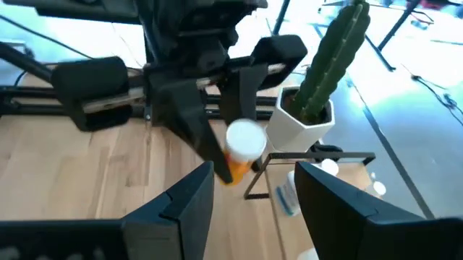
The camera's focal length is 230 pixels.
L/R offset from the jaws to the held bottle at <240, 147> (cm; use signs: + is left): +0.8
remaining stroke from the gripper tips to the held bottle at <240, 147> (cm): 3.0
